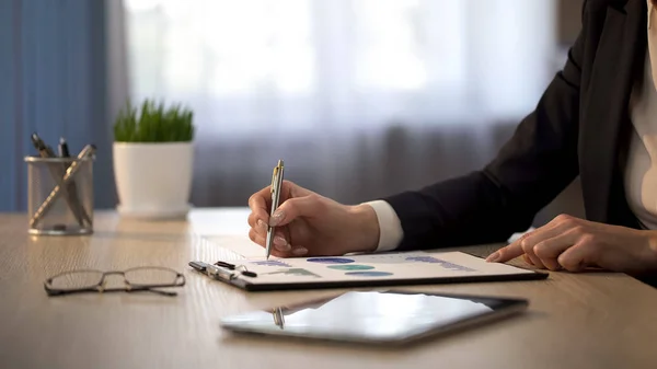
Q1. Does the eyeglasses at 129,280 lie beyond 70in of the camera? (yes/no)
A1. No.

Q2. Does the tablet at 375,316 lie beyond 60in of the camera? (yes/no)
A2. No.

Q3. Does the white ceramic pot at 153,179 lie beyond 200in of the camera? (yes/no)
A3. No.

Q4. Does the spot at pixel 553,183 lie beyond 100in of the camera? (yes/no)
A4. No.

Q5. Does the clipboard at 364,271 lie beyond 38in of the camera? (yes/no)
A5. Yes.

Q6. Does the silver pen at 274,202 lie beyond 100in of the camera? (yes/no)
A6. No.

